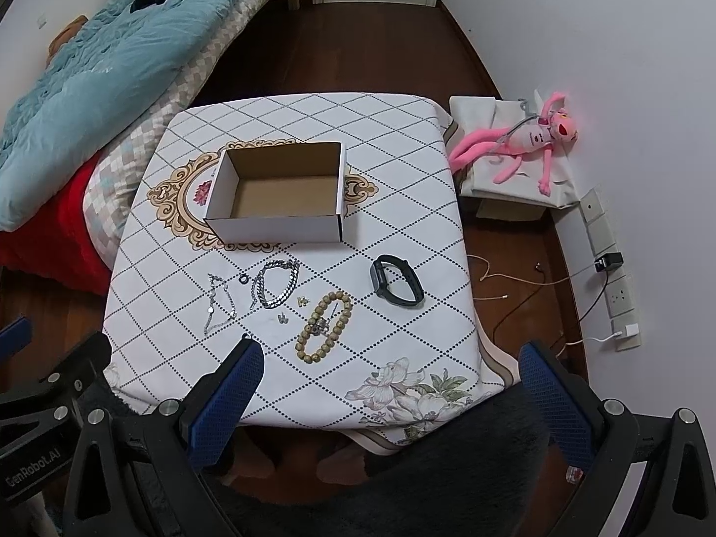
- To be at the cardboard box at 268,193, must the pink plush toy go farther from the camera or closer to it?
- Closer.
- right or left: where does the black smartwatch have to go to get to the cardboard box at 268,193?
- Left.
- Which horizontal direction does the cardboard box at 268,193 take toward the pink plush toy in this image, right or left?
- Right.
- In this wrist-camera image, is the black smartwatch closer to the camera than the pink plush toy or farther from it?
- Closer.
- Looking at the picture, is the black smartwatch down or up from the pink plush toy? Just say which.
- Down.
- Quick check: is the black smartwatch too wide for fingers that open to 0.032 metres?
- Yes.
